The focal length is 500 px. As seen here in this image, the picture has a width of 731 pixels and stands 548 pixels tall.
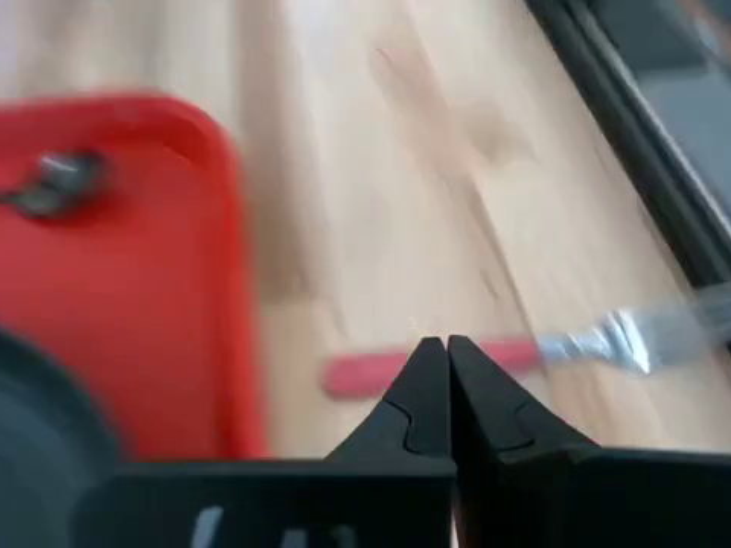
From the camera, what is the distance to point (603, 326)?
23.4cm

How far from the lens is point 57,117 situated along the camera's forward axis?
10.72 inches

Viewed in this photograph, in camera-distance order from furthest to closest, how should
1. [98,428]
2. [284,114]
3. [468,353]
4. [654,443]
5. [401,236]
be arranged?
[284,114] > [401,236] > [654,443] > [98,428] > [468,353]

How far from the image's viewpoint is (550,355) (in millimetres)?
226

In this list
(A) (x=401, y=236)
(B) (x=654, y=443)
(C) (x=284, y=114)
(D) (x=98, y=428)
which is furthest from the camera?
(C) (x=284, y=114)

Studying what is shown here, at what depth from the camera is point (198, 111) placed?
0.273m

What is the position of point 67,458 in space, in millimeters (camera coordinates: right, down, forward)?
(-107, 67, 181)

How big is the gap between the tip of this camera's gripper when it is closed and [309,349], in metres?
0.126

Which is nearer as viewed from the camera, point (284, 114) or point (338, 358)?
point (338, 358)

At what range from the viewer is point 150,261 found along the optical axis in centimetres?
24.7

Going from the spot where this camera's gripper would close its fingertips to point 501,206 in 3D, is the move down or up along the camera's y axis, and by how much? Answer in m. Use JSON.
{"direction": "up", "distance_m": 0.057}

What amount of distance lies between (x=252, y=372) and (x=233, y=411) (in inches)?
0.71

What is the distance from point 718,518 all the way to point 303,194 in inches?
10.03

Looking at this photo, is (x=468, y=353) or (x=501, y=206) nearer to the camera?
(x=468, y=353)

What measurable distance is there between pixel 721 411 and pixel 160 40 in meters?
0.392

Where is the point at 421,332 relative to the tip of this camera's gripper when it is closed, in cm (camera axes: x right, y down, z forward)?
(1.1, 0.8, 12.3)

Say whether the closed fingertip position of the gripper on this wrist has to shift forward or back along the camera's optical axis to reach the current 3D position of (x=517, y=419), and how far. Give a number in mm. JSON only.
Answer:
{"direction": "back", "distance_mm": 41}

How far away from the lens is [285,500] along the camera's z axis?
0.115 ft

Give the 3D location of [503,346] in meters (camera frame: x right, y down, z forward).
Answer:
(0.064, 0.034, 0.227)

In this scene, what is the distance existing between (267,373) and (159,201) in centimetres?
11.5

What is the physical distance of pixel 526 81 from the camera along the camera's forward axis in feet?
1.077

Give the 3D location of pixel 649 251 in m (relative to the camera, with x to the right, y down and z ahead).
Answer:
(0.153, -0.012, 0.258)

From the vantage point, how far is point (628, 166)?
28.8cm

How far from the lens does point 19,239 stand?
25.2cm

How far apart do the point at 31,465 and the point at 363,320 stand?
0.461 ft

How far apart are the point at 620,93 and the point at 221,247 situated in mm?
261

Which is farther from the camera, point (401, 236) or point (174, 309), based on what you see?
point (401, 236)
